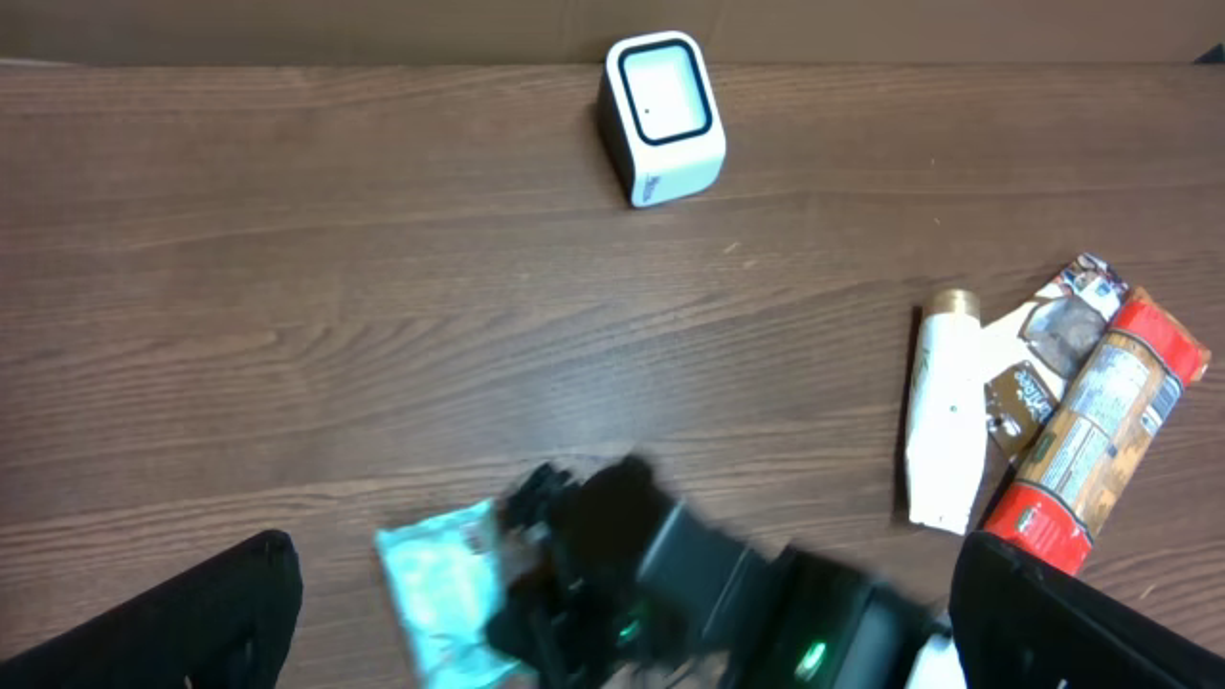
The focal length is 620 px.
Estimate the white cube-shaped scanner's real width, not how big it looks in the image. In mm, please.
101 mm
